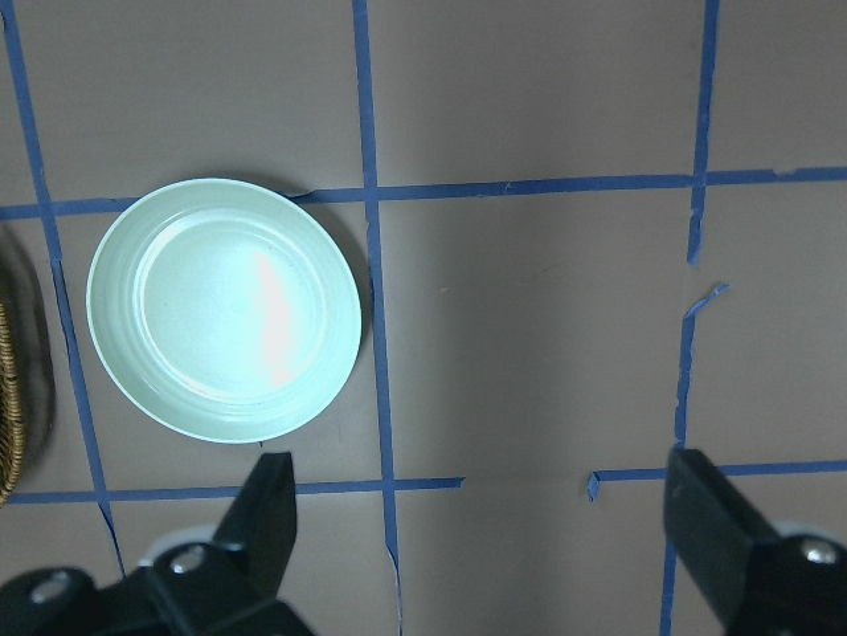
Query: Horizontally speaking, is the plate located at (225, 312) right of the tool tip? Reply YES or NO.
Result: NO
